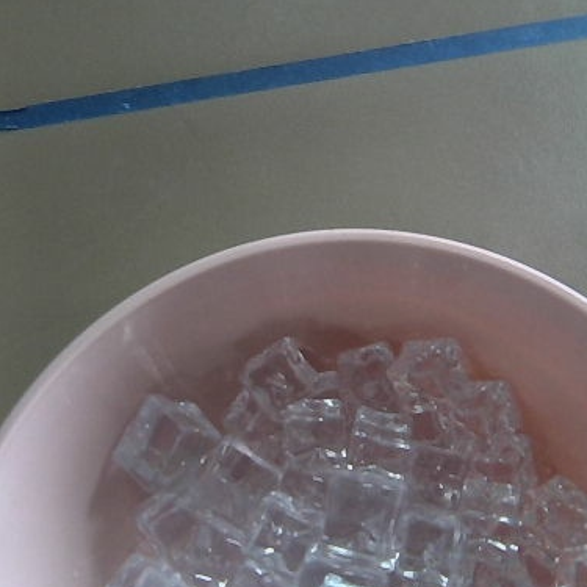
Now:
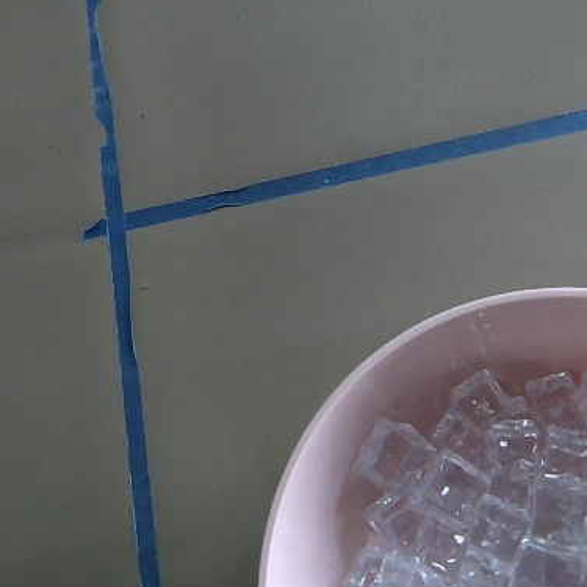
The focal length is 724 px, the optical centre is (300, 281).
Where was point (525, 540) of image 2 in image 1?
[313, 550]
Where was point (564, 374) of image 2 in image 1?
[381, 345]
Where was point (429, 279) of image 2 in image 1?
[242, 229]
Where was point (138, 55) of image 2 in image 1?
out of view
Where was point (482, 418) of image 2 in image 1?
[279, 397]
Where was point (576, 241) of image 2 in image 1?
[415, 192]
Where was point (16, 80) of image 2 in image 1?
out of view
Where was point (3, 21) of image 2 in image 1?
out of view
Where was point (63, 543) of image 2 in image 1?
out of view
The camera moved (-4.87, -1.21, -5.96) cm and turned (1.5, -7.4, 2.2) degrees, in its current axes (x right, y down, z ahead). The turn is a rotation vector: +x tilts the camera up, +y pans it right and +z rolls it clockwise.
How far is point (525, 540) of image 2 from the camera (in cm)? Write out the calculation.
Match in image 1: (313, 550)
Lens distortion: small
With the camera's turn undone = (313, 550) rotated by (-1.5, 7.4, -2.2) degrees = (419, 573)
Parallax in x = 419 − 525 = -106 px
Pixels from centre = 419 − 300 = 119 px
Depth = (focal length × move right − pixels from centre × move ahead) ÷ parallax = (724 × (-4.87) − 119 × (-5.96)) ÷ (-106) = (-3525.88 − (-709.24)) ÷ (-106) = -2816.64 ÷ (-106) = 26.6 cm
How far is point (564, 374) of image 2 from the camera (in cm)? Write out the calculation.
Match in image 1: (381, 345)
Lens distortion: small
With the camera's turn undone = (381, 345) rotated by (-1.5, 7.4, -2.2) degrees = (481, 361)
Parallax in x = 481 − 564 = -83 px
Pixels from centre = 481 − 300 = 181 px
Depth = (focal length × move right − pixels from centre × move ahead) ÷ parallax = (724 × (-4.87) − 181 × (-5.96)) ÷ (-83) = (-3525.88 − (-1078.76)) ÷ (-83) = -2447.12 ÷ (-83) = 29.5 cm
